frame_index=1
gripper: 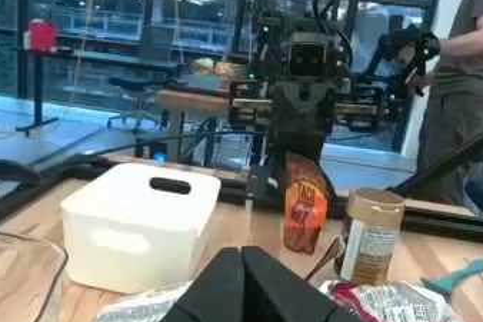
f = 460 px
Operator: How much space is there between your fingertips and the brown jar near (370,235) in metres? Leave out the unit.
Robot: 0.416
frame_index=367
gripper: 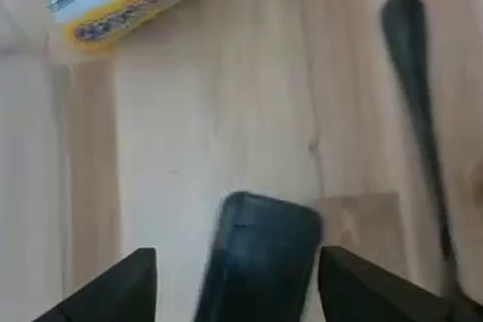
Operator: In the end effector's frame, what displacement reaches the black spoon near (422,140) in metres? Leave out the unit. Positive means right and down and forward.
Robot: (0.088, -0.005, 0.105)
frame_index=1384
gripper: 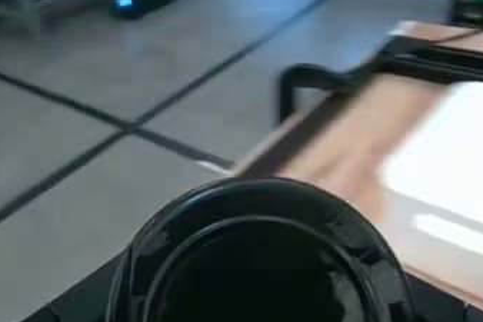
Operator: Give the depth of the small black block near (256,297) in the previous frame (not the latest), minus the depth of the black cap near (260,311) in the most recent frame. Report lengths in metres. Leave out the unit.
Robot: 0.068
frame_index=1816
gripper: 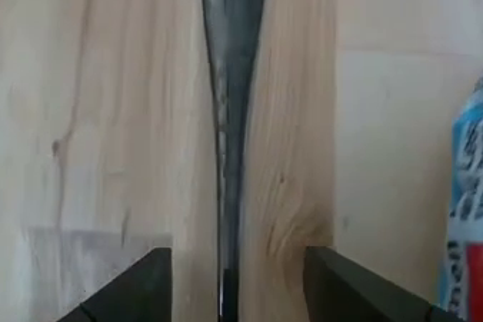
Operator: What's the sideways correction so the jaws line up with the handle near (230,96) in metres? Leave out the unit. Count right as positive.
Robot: -0.002
